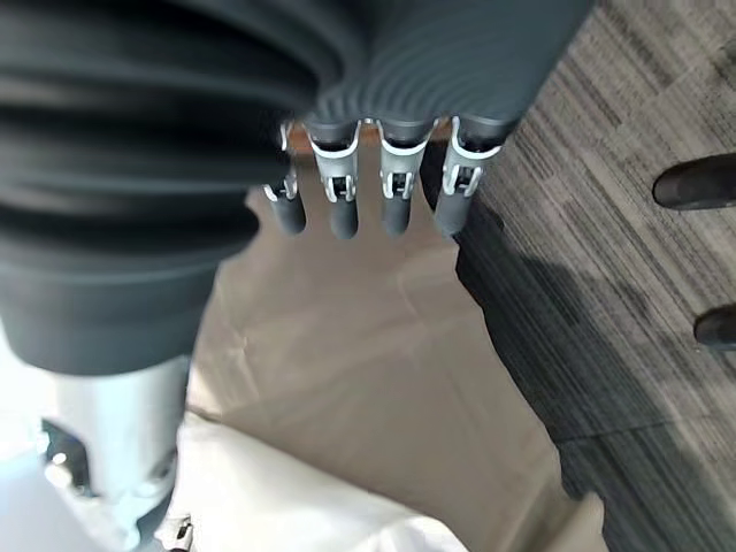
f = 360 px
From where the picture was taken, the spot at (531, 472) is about 45.4 centimeters away.
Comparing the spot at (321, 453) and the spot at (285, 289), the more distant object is the spot at (285, 289).
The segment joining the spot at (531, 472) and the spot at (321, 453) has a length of 27.7 centimeters.
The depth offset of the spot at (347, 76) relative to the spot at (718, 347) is -44.7 centimeters.
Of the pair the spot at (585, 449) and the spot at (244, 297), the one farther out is the spot at (585, 449).
